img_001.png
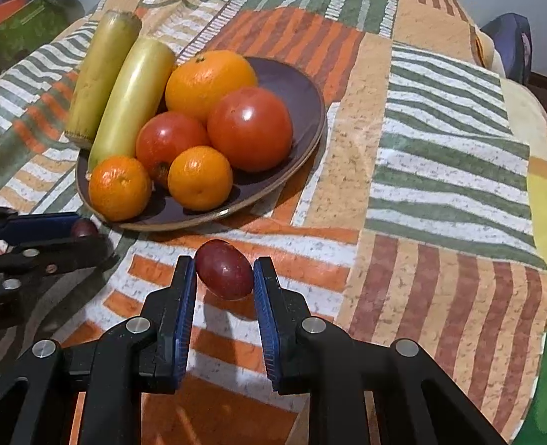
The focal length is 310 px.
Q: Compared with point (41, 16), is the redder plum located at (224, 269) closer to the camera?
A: Yes
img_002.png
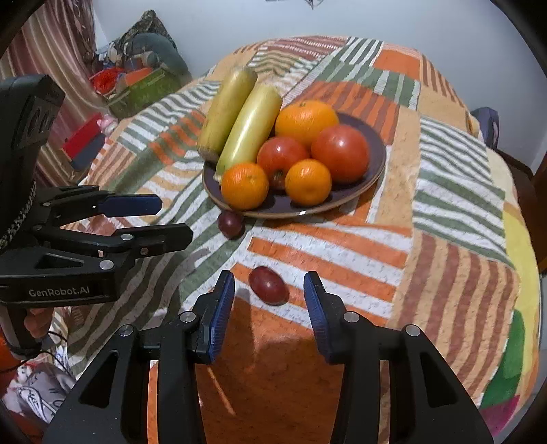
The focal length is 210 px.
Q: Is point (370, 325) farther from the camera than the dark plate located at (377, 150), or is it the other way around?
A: dark plate located at (377, 150)
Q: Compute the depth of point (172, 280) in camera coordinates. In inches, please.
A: 5
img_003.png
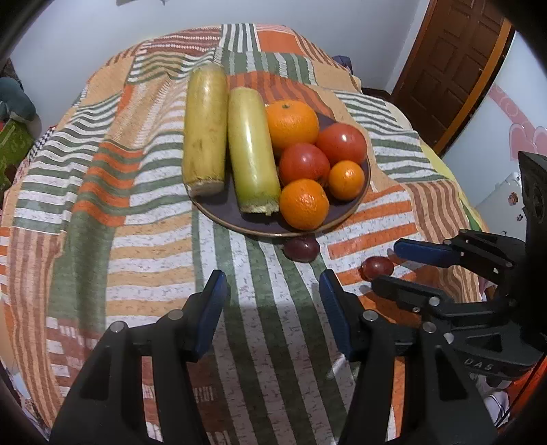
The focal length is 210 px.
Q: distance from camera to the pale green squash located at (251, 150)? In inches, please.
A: 6
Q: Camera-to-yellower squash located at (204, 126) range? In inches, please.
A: 5
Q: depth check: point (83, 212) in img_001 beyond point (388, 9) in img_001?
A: No
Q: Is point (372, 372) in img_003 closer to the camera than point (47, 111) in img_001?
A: Yes
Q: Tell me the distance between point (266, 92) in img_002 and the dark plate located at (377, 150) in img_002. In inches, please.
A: 5
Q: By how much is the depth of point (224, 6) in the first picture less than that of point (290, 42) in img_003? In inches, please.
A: 4
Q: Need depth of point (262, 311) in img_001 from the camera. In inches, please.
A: 4
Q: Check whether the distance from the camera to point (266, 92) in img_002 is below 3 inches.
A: No
